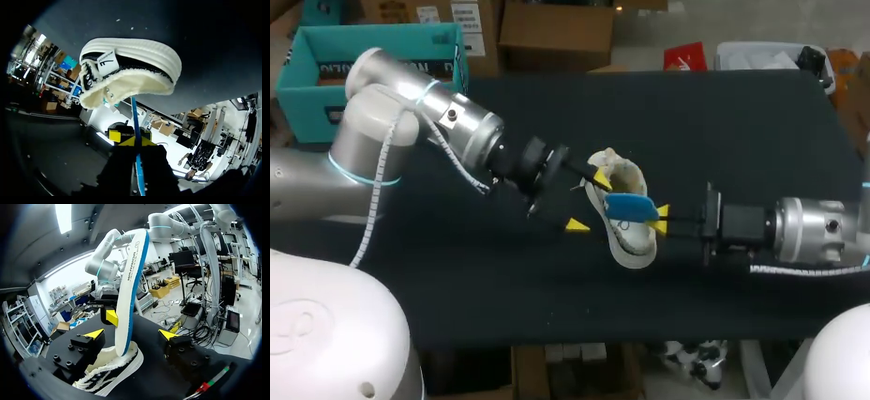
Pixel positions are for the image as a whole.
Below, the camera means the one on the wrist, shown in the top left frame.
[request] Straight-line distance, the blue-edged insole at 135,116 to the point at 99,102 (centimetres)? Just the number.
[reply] 10.8
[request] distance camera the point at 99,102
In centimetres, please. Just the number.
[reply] 18.3
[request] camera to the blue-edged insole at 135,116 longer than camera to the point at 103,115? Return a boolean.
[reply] false
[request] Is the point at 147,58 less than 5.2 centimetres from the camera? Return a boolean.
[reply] false
